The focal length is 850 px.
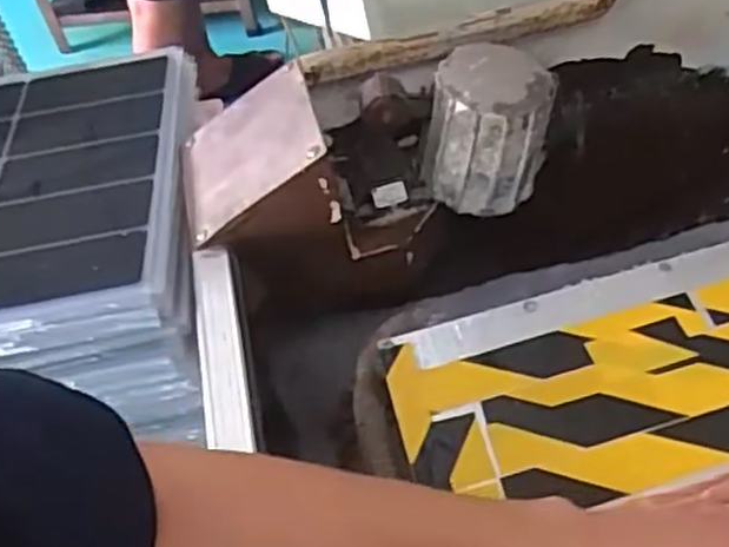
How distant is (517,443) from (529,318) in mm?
111

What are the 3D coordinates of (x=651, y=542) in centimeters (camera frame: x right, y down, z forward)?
(15.9, 14.7, 46.1)

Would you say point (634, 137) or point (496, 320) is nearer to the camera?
point (496, 320)

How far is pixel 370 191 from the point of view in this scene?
0.74m

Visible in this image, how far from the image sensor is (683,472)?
560 millimetres

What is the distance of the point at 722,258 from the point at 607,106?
221 millimetres

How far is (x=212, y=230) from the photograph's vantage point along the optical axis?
0.69 meters

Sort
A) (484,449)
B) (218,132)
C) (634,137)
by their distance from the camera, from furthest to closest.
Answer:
1. (634,137)
2. (218,132)
3. (484,449)

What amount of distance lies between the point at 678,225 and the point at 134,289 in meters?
0.63

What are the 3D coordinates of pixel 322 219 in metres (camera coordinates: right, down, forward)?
(-0.030, -0.044, 0.685)

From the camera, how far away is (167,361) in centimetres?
68.8

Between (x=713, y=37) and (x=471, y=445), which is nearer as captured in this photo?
(x=471, y=445)

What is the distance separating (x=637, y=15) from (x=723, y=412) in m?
0.37

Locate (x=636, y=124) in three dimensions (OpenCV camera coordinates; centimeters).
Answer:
(28.3, -15.5, 84.2)

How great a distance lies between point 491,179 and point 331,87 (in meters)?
0.16

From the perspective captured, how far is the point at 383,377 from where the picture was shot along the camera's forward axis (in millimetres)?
676

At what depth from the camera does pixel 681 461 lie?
1.857 ft

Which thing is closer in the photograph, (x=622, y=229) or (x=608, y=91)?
(x=608, y=91)

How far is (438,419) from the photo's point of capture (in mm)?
627

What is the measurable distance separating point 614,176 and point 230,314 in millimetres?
449

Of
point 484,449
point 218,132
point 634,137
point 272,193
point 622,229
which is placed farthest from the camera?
point 622,229

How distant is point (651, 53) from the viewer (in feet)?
2.57

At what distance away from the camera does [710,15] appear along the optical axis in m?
0.76
